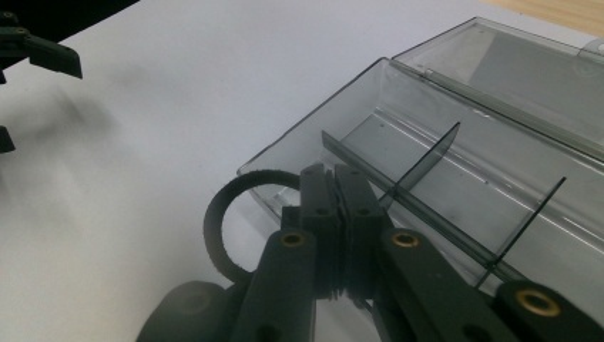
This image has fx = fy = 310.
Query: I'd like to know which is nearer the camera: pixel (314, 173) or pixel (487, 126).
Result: pixel (314, 173)
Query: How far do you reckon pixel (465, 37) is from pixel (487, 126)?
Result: 12.5 cm
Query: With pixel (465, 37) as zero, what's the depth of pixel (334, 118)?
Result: -6.0 cm
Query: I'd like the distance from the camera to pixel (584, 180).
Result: 15.1 cm
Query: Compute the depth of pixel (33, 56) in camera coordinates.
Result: 24.8 cm
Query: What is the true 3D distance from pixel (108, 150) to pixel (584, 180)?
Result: 32.6 cm
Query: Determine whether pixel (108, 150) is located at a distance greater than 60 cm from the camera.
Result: no
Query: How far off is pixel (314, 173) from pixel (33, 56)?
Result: 28.0 cm
